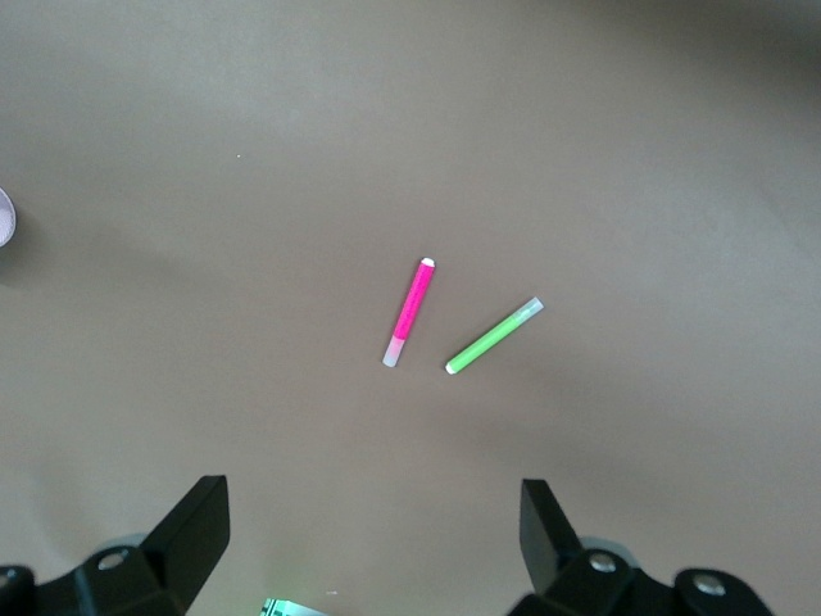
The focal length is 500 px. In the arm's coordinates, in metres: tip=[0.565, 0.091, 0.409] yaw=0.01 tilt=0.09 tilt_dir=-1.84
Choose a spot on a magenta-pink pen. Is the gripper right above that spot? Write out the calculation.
Magenta-pink pen: at (423, 276)
Going straight down, the gripper lands at: (409, 289)
Gap right in the picture ≈ 0.016 m
Gap up in the picture ≈ 0.015 m
Picture right, in the arm's axes = (cos(yaw), sin(yaw)) = (cos(0.01), sin(0.01)) = (1.000, 0.010)
Picture up, in the arm's axes = (-sin(yaw), cos(yaw)) = (-0.010, 1.000)
Move = gap right · picture right + gap up · picture up = 0.016 · (1.000, 0.010) + 0.015 · (-0.010, 1.000) = (0.016, 0.015) m
New position = tip + move = (0.565, 0.091) + (0.016, 0.015) = (0.581, 0.106) m
Length of the move = √(0.016² + 0.015²) = 0.022 m
Lined up (within 0.02 m)? 0.022 ≥ 0.02, so no
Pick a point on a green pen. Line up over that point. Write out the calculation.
Green pen: at (508, 326)
Going straight down, the gripper lands at: (409, 289)
Gap right in the picture ≈ 0.112 m
Gap up in the picture ≈ -0.044 m
Picture right, in the arm's axes = (cos(yaw), sin(yaw)) = (cos(0.01), sin(0.01)) = (1.000, 0.010)
Picture up, in the arm's axes = (-sin(yaw), cos(yaw)) = (-0.010, 1.000)
Move = gap right · picture right + gap up · picture up = 0.112 · (1.000, 0.010) + (-0.044) · (-0.010, 1.000) = (0.112, -0.043) m
New position = tip + move = (0.565, 0.091) + (0.112, -0.043) = (0.677, 0.048) m
Length of the move = √(0.112² + (-0.043)²) = 0.120 m
Lined up already (within 0.02 m)? 0.120 ≥ 0.02, so no
